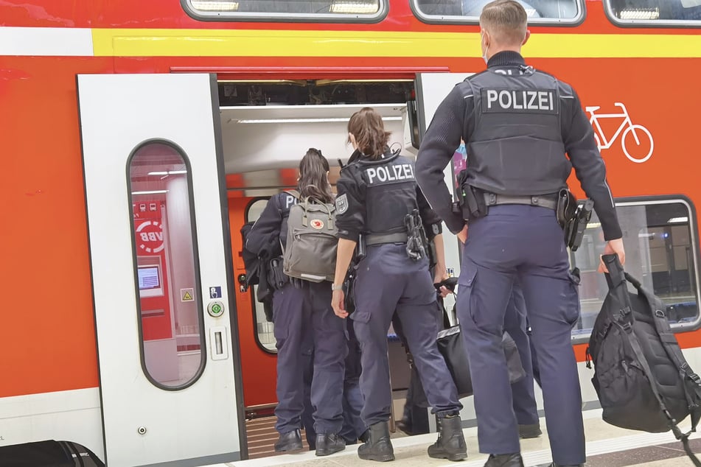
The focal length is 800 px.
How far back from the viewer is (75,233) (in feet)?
12.8

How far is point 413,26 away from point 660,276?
2.21 m

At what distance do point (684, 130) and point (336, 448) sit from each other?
295 centimetres

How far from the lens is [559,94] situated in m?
2.93

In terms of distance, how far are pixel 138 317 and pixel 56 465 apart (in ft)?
3.33

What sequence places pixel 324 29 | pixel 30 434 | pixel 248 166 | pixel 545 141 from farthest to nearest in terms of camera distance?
pixel 248 166 → pixel 324 29 → pixel 30 434 → pixel 545 141

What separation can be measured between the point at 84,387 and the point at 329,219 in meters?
1.47

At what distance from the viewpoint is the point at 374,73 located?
446 cm

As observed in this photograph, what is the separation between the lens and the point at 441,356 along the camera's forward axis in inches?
150

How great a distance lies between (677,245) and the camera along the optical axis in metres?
5.05

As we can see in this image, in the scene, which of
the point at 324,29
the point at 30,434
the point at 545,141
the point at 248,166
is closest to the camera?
the point at 545,141

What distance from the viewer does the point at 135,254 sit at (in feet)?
13.0

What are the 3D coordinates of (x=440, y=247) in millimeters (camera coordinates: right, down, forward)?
(458, 69, 4062)

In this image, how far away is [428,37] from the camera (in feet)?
15.1

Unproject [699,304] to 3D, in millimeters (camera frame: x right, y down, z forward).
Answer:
(2215, 451, 5059)

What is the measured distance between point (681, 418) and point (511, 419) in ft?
1.92

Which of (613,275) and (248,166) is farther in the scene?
(248,166)

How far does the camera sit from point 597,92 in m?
4.85

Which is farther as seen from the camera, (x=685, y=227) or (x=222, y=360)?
(x=685, y=227)

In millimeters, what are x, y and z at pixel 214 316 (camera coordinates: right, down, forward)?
(-701, 426, 4102)

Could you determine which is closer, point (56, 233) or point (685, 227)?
point (56, 233)

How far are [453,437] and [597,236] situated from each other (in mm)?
1917

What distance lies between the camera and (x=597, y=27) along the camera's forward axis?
4.88 m
